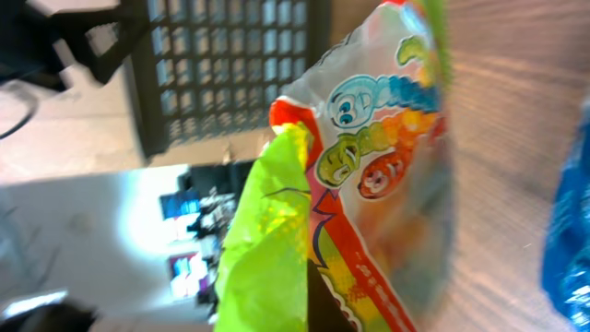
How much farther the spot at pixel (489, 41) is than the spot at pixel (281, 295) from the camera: 15 cm.
